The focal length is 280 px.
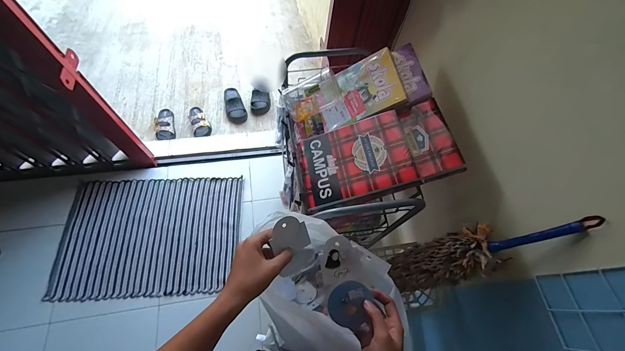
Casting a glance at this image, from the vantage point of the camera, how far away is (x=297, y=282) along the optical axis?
2.378 feet

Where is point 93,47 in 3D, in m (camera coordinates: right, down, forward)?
(-1.483, -0.865, 1.890)

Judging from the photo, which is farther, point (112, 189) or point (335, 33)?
point (112, 189)

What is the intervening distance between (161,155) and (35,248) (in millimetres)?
627

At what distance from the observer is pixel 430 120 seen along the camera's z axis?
620 mm

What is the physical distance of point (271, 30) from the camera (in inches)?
80.12

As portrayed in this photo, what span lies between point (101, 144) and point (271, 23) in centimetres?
142.1

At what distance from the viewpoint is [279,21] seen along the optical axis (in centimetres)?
208.5

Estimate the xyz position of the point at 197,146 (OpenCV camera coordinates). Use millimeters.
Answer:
(-605, -152, 1465)

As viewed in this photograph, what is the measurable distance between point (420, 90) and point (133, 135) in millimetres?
1242

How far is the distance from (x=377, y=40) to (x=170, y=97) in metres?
1.310

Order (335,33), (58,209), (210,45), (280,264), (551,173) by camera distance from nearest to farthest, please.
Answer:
(280,264), (551,173), (335,33), (58,209), (210,45)

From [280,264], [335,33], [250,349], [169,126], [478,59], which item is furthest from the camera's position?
[169,126]

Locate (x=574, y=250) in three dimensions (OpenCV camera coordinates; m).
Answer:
(0.424, 0.122, 0.452)

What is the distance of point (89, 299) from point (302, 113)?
3.740 feet

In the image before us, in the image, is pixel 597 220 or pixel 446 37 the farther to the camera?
pixel 446 37

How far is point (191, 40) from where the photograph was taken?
194.3cm

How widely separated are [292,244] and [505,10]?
25.98 inches

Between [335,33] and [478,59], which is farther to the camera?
[335,33]

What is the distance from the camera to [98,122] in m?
1.086

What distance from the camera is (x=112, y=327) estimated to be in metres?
1.081

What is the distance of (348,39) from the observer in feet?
2.838

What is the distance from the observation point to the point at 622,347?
395 millimetres
